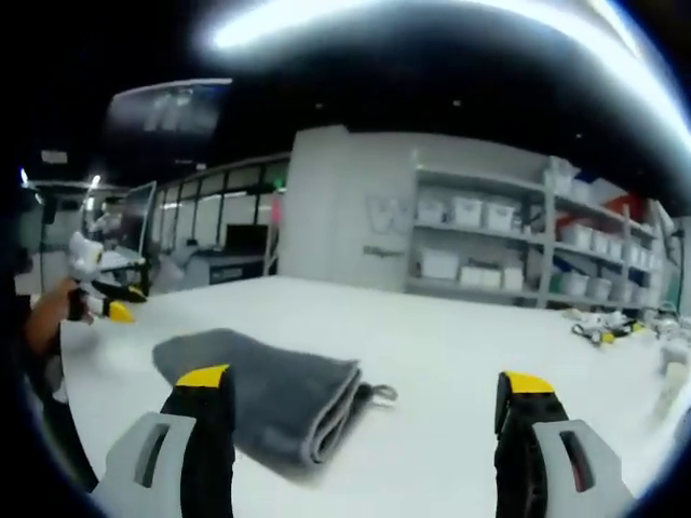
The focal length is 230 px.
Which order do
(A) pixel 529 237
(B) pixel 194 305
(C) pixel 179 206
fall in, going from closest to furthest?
1. (B) pixel 194 305
2. (A) pixel 529 237
3. (C) pixel 179 206

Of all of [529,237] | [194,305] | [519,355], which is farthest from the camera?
[529,237]

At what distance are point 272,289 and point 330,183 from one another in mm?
2306

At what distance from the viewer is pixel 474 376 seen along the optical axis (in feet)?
1.19

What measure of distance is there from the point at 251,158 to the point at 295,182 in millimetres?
1570

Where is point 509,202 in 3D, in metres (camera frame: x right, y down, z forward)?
(1.931, -0.871, 2.422)

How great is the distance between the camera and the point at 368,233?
2925mm

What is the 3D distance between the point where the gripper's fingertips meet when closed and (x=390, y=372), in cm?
28.8

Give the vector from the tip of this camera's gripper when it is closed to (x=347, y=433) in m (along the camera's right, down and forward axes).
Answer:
(-0.026, 0.140, 0.096)

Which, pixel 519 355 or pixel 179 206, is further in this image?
pixel 179 206

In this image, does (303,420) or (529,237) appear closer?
(303,420)

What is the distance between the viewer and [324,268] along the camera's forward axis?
299.8cm

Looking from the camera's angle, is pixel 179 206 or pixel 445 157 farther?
pixel 179 206

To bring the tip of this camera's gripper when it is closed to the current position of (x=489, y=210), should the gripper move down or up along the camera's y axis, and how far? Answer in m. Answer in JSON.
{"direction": "up", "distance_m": 0.629}

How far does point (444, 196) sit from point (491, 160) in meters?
0.95

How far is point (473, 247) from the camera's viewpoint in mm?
2628

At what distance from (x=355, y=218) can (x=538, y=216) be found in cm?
252.0

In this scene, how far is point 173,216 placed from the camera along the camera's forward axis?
4194 mm

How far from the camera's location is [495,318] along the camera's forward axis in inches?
29.83

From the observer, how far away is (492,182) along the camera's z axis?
2.01 metres

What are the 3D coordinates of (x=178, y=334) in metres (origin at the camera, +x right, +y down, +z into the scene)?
(-0.402, 0.143, 0.377)

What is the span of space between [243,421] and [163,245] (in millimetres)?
6433

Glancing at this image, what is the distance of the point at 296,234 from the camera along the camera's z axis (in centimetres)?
297.7

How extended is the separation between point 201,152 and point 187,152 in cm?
5.4

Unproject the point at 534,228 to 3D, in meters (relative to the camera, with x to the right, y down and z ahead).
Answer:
(2.317, -0.548, 2.352)

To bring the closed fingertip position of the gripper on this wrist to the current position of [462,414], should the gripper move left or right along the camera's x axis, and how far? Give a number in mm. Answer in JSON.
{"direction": "right", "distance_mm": 135}

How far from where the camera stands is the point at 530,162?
2.34 metres
